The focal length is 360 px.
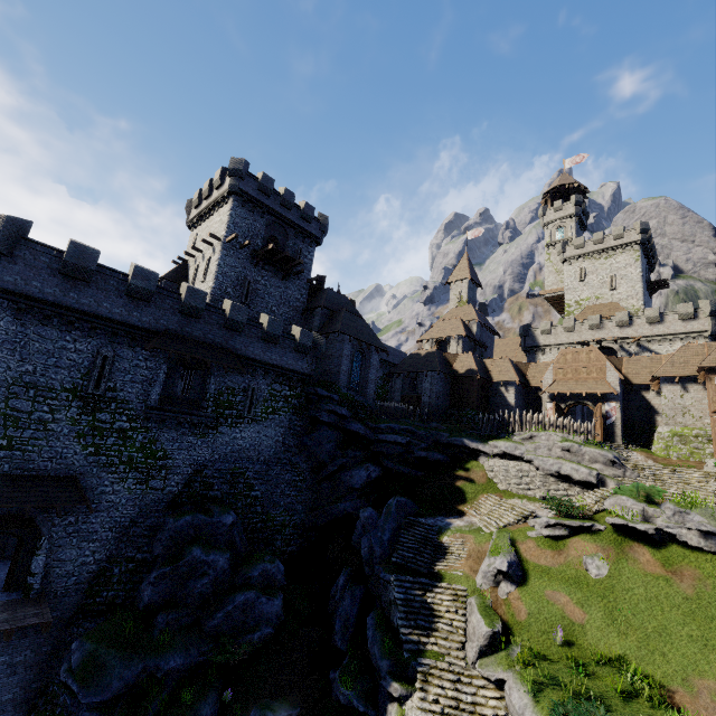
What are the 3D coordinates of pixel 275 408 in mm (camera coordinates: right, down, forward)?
(-6352, 3932, 27656)

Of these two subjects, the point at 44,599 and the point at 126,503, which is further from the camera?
the point at 126,503

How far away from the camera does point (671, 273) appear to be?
7850cm

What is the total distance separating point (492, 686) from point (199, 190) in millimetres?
44146

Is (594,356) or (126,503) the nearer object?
(126,503)

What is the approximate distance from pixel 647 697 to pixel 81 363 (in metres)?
28.6

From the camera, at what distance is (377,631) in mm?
17938

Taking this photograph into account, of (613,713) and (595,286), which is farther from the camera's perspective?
(595,286)

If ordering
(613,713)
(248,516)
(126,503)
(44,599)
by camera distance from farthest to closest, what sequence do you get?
1. (248,516)
2. (126,503)
3. (44,599)
4. (613,713)

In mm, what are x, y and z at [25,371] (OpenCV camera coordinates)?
(-16415, 690, 17656)

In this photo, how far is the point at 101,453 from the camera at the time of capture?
771 inches

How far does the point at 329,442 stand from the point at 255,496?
7.07 m

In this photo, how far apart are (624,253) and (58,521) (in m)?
68.3

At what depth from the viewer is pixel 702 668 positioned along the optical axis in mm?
13312

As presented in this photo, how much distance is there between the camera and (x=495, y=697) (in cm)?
1432

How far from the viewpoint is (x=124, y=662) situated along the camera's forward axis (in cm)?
1568

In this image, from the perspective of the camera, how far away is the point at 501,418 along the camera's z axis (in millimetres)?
32719

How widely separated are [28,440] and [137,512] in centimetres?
670

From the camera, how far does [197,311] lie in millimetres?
23094

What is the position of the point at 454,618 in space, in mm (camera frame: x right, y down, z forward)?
(4806, 12919, 17781)

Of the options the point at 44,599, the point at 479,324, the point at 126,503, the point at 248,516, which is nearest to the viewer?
the point at 44,599

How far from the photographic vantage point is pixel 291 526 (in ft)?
87.6

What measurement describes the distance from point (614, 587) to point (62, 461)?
27922 millimetres
